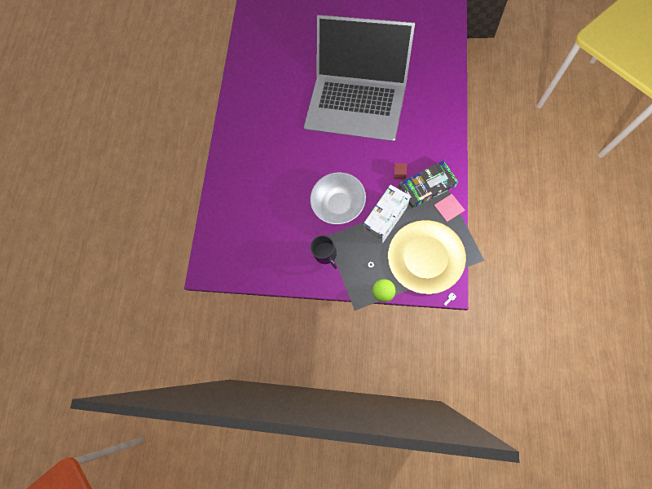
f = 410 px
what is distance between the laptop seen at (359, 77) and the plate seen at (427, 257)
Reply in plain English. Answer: The distance is about 0.72 m.
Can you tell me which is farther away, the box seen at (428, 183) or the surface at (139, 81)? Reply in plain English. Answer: The surface at (139, 81), I'd say.
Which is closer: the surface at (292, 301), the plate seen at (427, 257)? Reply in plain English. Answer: That's the plate seen at (427, 257).
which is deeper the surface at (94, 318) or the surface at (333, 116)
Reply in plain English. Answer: The more distant is the surface at (94, 318).
